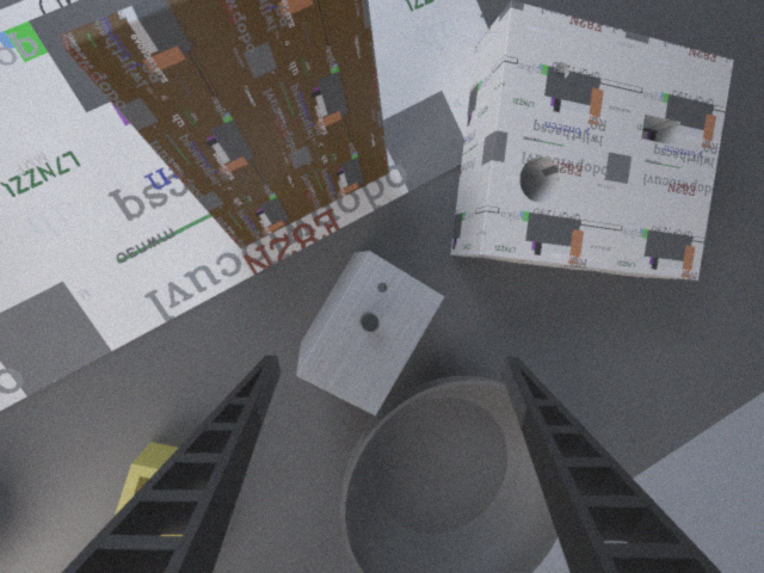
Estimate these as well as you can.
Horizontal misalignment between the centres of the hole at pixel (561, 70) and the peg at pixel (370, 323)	194 mm
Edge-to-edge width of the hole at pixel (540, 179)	28 mm
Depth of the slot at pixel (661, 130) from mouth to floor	17 mm
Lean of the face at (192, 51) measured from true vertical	34 deg
